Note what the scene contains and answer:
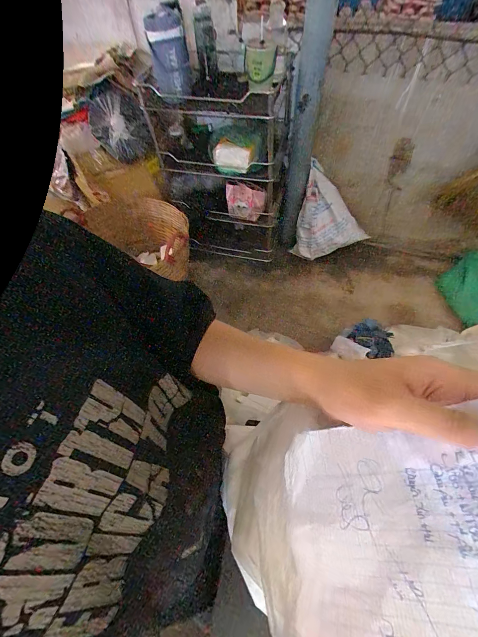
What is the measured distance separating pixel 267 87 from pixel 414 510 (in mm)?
1367

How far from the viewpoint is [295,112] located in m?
1.355

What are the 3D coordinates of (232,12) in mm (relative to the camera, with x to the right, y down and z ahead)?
(-23, -1142, 1076)

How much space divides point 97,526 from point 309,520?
16.6 centimetres

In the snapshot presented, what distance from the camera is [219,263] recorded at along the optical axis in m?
1.927

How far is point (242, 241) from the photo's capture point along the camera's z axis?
70.83 inches

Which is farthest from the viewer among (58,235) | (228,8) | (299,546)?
(228,8)

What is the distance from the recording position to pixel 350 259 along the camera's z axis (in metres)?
1.875

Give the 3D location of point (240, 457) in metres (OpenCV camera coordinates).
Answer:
(0.002, 0.193, 0.402)

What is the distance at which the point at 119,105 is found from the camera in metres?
1.237

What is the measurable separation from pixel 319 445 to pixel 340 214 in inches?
67.40

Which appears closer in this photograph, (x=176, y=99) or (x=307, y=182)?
(x=176, y=99)

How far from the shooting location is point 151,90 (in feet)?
3.956

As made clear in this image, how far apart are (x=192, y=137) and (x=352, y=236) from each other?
3.553ft

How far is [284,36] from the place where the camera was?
1.127 metres

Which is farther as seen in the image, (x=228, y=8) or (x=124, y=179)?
(x=124, y=179)

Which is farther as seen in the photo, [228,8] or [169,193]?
[169,193]

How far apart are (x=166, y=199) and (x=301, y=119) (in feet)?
2.547

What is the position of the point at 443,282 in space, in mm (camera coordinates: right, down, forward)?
(1368, -237, 1928)

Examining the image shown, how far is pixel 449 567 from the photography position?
157 mm

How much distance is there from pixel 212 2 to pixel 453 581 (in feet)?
5.583

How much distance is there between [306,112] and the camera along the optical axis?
131.9cm

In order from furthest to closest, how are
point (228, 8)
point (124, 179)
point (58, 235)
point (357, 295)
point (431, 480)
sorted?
1. point (357, 295)
2. point (124, 179)
3. point (228, 8)
4. point (58, 235)
5. point (431, 480)
